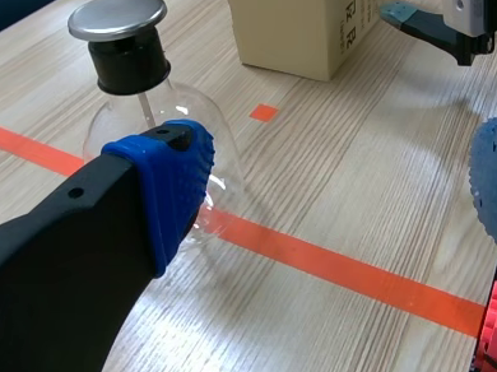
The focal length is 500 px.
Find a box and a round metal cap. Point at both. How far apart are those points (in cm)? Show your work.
Box: at (300, 18), depth ≈ 42.4 cm
Round metal cap: at (117, 15), depth ≈ 25.1 cm
Gap in the image plane ≈ 9.7 cm
Depth gap = 42.4 − 25.1 = 17.3 cm
Distance = √(gap in the image plane² + depth gap²) = √(9.7² + 17.3²) = 19.8 cm
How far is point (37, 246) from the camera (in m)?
0.076
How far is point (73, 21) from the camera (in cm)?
24.9
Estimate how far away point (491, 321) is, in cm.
24.8
